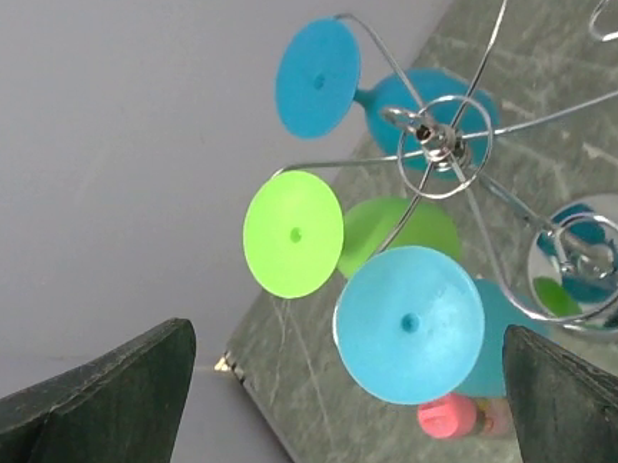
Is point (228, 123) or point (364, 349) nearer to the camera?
point (364, 349)

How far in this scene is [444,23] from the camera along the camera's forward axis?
73.3cm

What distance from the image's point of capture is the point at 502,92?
0.65m

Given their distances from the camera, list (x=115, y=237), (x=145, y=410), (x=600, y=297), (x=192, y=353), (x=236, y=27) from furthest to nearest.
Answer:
(x=115, y=237) → (x=236, y=27) → (x=600, y=297) → (x=192, y=353) → (x=145, y=410)

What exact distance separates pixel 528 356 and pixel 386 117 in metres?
0.18

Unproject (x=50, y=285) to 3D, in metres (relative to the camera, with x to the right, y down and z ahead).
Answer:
(-0.287, 0.061, 0.642)

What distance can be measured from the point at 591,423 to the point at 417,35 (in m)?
0.72

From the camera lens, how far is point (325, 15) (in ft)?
2.14

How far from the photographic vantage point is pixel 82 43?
533mm

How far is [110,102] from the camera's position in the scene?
0.58m

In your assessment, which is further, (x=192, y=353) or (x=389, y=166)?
(x=389, y=166)

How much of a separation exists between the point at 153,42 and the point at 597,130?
454 millimetres

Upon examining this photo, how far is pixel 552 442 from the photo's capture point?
0.11m

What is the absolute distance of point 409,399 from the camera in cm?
25.1

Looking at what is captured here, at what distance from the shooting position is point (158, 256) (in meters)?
0.70

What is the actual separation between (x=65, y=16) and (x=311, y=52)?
0.899 ft

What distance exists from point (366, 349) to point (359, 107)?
20.91 inches

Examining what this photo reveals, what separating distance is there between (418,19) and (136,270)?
476mm

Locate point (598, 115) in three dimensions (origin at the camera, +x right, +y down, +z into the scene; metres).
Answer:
(0.300, -0.121, 0.564)

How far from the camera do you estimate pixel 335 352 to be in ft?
2.34

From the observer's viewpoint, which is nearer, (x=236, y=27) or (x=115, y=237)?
(x=236, y=27)

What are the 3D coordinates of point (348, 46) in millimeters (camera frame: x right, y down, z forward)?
(24, -110, 338)

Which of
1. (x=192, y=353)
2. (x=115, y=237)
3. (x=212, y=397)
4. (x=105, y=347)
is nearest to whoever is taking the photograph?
(x=192, y=353)
